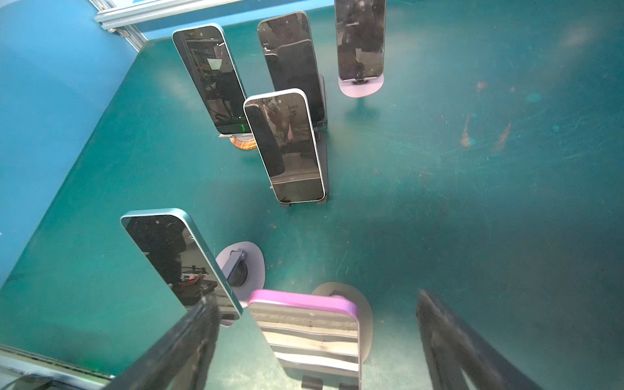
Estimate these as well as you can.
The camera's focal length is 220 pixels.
From the camera's point of view, is the pink-edged phone seen at (310, 334) more than 11 cm away? Answer in JSON. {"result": true}
What distance is the surface at (403, 120) from the camera at, in centimetres? Round it. Answer in JSON. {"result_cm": 35}
Which is at less depth: the surface at (552, 323) or the surface at (59, 52)? Answer in JSON. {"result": "surface at (552, 323)"}
Please report the distance between the lens and the surface at (147, 247). (Unit: centimetres) Round it. Answer in JSON. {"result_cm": 21}
Could you estimate how far the surface at (391, 238) is from the camera, in centimetres? Round it. Answer in JSON. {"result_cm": 29}
